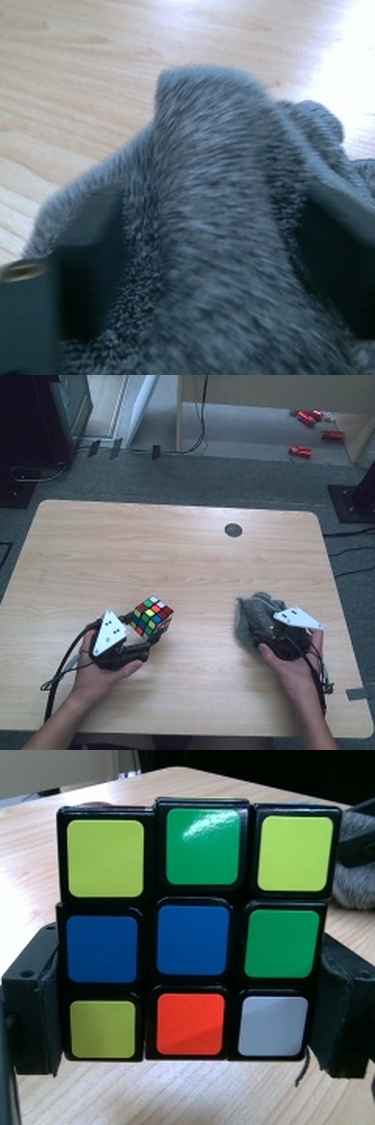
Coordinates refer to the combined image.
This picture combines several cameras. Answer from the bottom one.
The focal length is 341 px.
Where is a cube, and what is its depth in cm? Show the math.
Pixel: (194, 928)
Edges: (58, 928), (322, 928)
Size in the image = 322 - 58 = 264 px
True size ≈ 6.3 cm
Depth = focal length · true size / size in the image = 341 · 6.3 / 264 = 8.1 cm
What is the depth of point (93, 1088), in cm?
14.9
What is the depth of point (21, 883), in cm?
28.8
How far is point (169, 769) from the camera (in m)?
0.587
